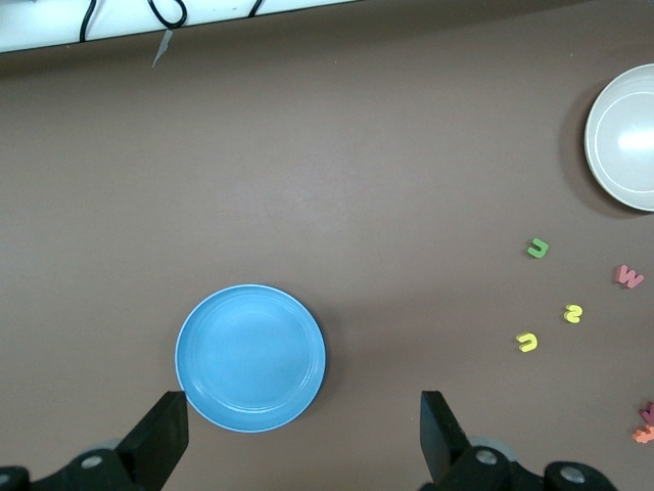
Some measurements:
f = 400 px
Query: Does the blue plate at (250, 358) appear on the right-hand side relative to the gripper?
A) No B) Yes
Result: A
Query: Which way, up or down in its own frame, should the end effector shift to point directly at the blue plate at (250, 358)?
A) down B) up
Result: A
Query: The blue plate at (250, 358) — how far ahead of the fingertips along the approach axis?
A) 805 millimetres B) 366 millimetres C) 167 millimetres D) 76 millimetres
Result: B
